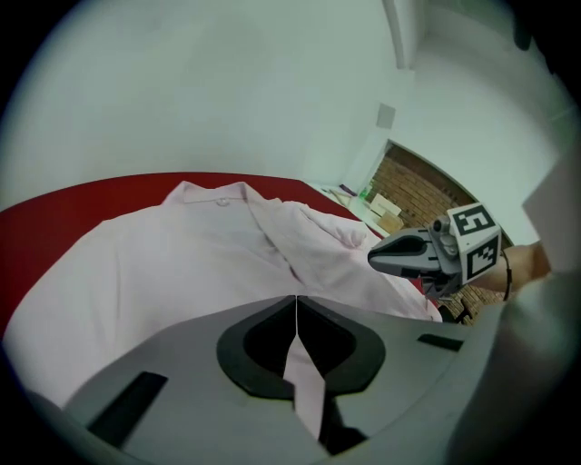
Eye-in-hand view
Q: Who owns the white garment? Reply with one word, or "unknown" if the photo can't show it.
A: Unknown
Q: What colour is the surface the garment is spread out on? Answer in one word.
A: Red
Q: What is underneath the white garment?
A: A red surface
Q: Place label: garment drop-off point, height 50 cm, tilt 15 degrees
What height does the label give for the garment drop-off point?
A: The label gives a height of 50 cm.
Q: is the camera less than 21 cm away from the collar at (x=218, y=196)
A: nope
